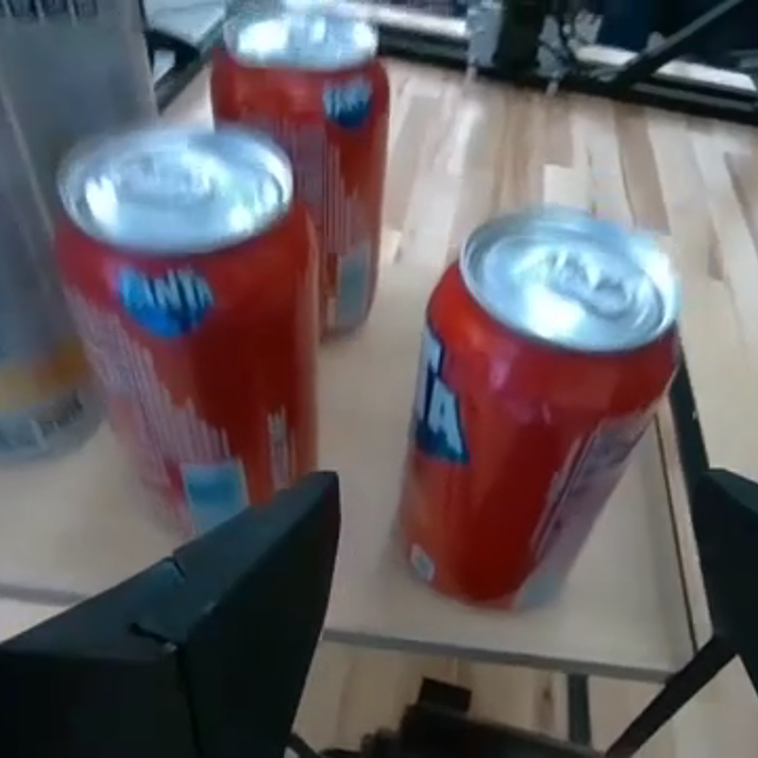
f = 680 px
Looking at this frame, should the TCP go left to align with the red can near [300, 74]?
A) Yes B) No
A

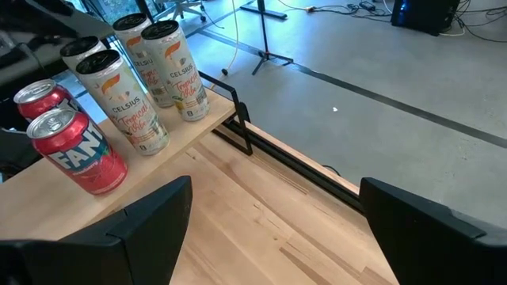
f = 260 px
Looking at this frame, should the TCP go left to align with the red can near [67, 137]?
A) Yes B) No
A

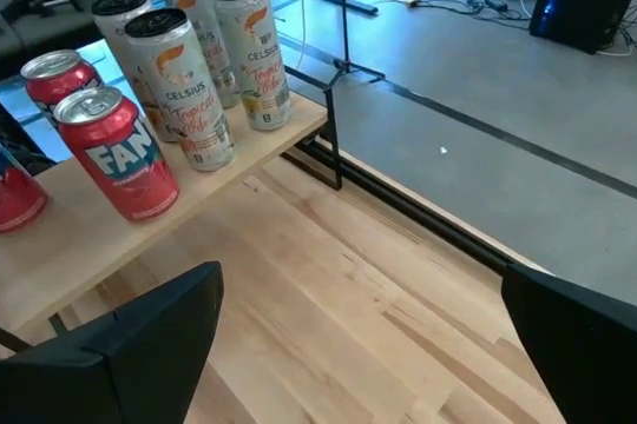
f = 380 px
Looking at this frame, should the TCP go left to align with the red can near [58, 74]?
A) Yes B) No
A

